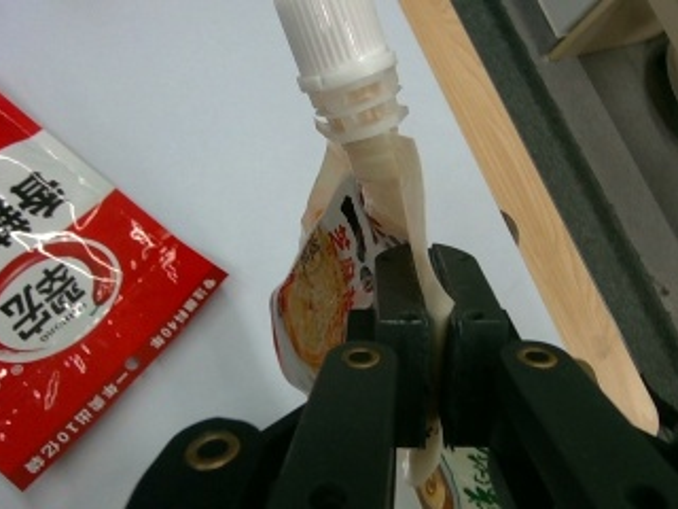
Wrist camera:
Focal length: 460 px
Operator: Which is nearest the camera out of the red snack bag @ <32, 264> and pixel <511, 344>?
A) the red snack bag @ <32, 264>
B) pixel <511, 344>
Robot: B)
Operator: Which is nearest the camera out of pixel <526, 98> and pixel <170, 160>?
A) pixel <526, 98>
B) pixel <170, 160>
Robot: B)
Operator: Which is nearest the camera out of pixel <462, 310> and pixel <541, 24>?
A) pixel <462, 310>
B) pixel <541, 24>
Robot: A)
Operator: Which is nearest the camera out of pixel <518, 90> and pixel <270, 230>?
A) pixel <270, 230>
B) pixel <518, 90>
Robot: A)
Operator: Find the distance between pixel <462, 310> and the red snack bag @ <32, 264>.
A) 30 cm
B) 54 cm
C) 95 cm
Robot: A)
